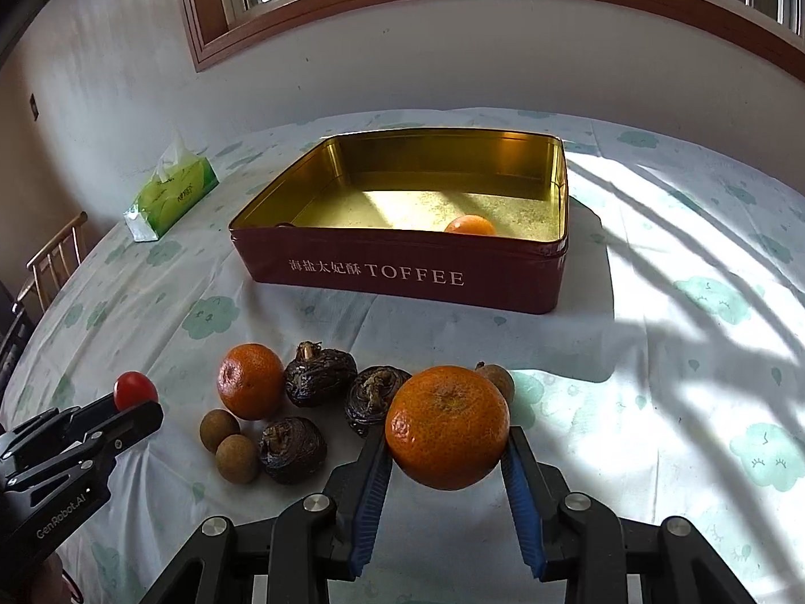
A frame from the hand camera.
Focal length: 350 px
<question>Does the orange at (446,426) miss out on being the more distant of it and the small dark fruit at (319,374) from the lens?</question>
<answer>Yes</answer>
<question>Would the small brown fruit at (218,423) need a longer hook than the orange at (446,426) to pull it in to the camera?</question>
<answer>Yes</answer>
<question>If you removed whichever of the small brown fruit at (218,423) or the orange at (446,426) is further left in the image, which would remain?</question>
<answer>The orange</answer>
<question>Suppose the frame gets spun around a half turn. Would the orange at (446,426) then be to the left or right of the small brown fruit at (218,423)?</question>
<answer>Left</answer>
